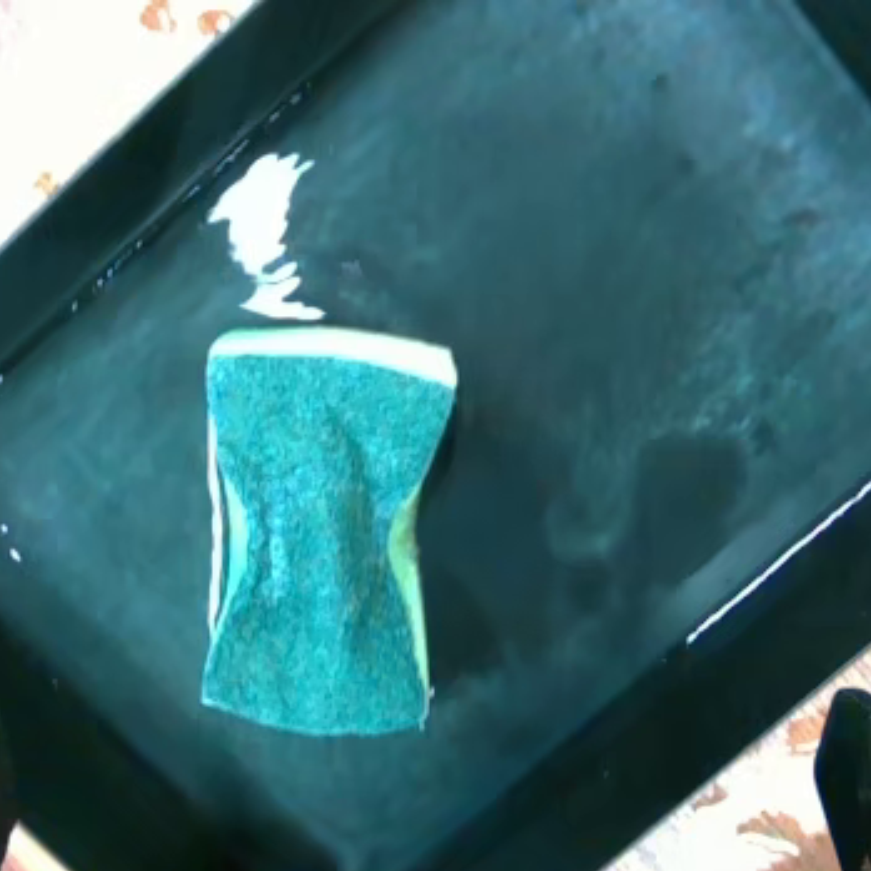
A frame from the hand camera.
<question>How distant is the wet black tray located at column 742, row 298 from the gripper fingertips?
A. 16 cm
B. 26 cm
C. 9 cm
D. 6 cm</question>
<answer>A</answer>
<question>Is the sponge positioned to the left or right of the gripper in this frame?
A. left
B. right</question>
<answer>A</answer>
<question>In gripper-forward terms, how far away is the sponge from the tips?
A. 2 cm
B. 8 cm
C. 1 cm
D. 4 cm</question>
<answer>B</answer>
